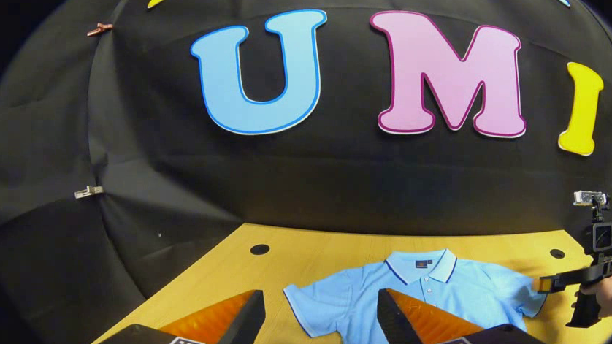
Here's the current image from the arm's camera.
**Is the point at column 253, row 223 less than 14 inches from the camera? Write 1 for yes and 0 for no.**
0

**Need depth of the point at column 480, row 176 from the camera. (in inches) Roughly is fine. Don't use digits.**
seventeen inches

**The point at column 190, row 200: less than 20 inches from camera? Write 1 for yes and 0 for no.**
0

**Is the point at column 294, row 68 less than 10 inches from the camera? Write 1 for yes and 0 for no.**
0

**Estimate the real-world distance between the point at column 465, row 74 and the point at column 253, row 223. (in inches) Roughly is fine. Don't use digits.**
twenty-eight inches

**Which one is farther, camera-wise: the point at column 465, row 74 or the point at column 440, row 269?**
the point at column 440, row 269

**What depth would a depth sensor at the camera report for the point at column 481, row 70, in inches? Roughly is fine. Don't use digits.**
thirteen inches

